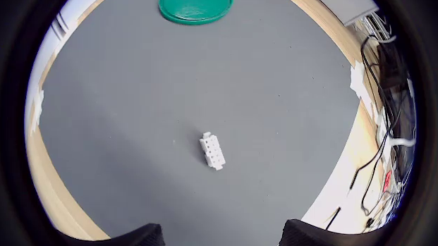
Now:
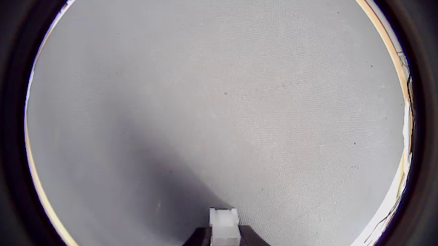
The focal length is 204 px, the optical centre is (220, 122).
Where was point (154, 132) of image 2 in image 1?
[168, 104]
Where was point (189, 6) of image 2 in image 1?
[173, 41]
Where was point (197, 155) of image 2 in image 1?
[190, 110]
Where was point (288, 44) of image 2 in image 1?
[225, 52]
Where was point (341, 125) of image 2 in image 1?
[264, 86]
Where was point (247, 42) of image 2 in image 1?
[204, 56]
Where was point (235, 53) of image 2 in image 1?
[200, 62]
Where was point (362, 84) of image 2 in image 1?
[280, 61]
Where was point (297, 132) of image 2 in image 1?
[236, 93]
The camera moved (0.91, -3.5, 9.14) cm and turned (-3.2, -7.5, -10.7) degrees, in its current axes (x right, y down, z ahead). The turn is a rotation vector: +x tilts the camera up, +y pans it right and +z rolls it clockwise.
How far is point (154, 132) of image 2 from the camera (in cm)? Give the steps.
In image 1: (168, 104)
Lens distortion: too large to triangulate
Depth by eye: about 7.8 cm
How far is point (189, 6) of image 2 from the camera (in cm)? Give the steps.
In image 1: (173, 41)
Lens distortion: too large to triangulate
Depth by eye: about 8.0 cm
